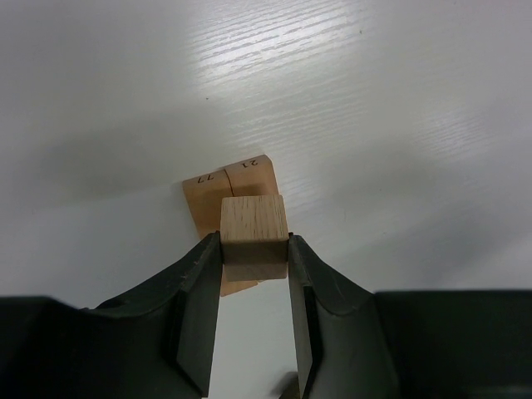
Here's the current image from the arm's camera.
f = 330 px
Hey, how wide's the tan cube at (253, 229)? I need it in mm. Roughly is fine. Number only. 27
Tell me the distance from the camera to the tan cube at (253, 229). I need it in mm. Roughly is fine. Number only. 138
